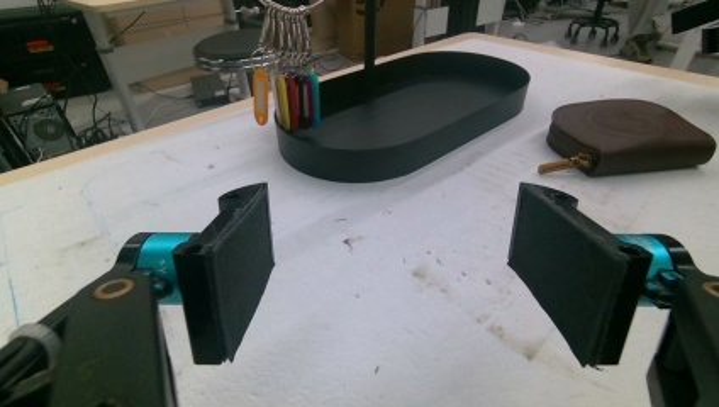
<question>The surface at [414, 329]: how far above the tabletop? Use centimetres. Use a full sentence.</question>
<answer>The surface at [414, 329] is 0.0 cm above the tabletop.</answer>
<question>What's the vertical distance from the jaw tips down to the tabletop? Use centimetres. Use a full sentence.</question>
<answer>The tool tip's height over the tabletop is 9.1 cm.</answer>
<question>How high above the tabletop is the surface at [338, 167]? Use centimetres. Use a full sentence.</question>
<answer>Measured up from the tabletop, the surface at [338, 167] is at 1.5 cm.</answer>
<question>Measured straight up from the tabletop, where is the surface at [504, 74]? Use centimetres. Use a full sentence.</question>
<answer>The surface at [504, 74] is 1.8 cm above the tabletop.</answer>
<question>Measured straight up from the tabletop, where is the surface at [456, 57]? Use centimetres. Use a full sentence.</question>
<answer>The surface at [456, 57] is 2.5 cm above the tabletop.</answer>
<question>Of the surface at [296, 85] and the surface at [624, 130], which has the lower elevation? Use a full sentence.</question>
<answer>The one that's lower is the surface at [624, 130].</answer>
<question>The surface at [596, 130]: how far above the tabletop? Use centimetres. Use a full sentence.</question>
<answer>The surface at [596, 130] is 2.7 cm above the tabletop.</answer>
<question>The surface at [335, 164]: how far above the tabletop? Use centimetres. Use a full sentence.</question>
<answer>Measured up from the tabletop, the surface at [335, 164] is at 1.7 cm.</answer>
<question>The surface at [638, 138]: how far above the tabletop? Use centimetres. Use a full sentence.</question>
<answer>Measured up from the tabletop, the surface at [638, 138] is at 2.7 cm.</answer>
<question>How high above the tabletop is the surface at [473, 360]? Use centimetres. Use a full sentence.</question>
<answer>The surface at [473, 360] is 0.0 cm above the tabletop.</answer>
